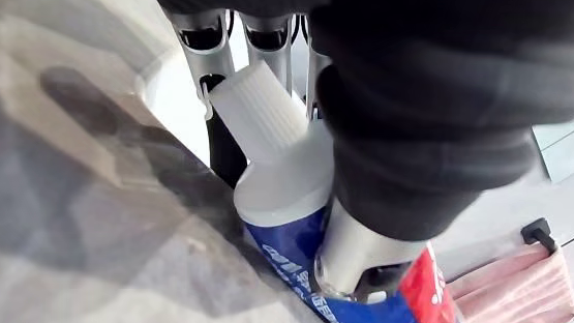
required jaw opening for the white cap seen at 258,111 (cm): 2.6
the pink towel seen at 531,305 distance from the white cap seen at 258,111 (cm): 106.6
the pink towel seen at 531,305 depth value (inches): 33.3
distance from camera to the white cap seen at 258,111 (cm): 8.8
